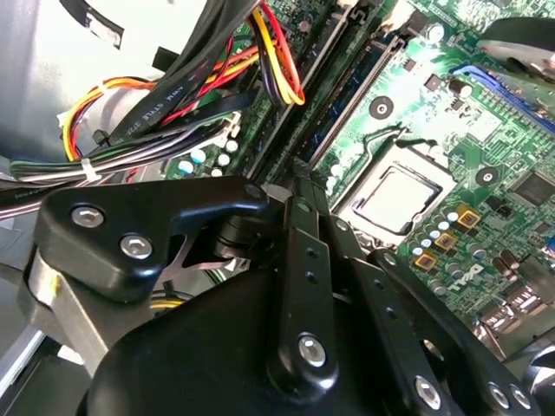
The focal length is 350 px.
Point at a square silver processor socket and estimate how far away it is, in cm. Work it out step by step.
Position in the image: (401, 186)
Edges: (362, 231), (428, 157)
Size in the image = sqrt((428 - 362)^2 + (231 - 157)^2) = 99 px
True size: about 5.4 cm
Distance = focal length * true size / size in the image = 350 * 5.4 / 99 = 19.1 cm
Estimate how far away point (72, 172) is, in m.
0.11
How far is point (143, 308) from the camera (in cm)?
7.0
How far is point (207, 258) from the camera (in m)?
0.11
